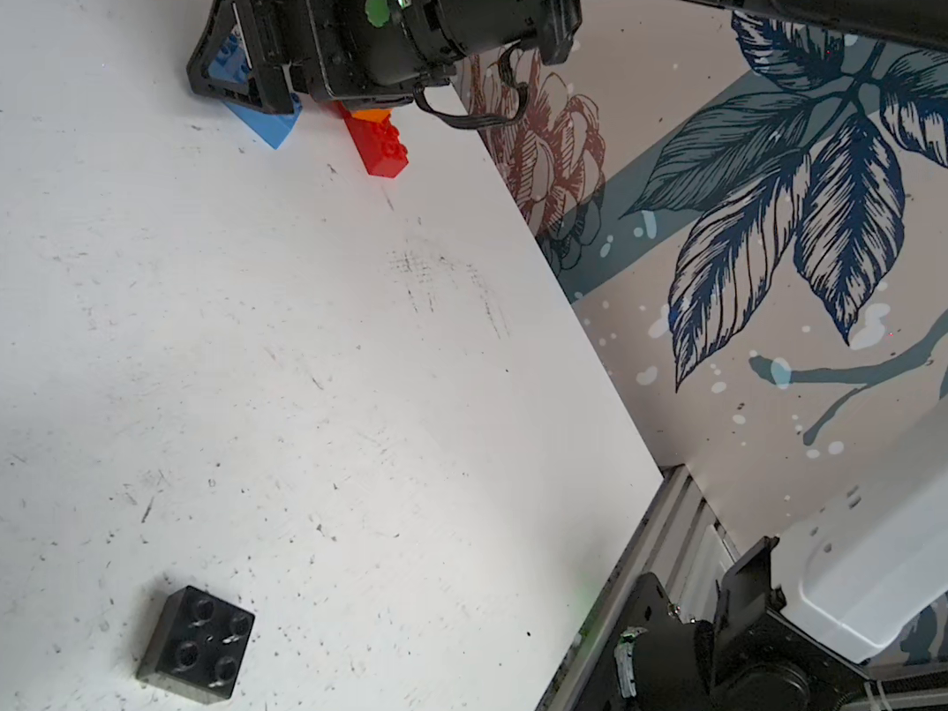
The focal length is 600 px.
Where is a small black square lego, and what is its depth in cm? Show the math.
Pixel: (200, 639)
Opposite edges: (154, 629), (242, 660)
Size in the image = √((242 - 154)² + (660 - 629)²) = 93 px
True size ≈ 3.5 cm
Depth = focal length · true size / size in the image = 600 · 3.5 / 93 = 22.6 cm
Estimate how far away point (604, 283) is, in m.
0.685
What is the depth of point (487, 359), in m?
0.485
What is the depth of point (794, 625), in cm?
33.6
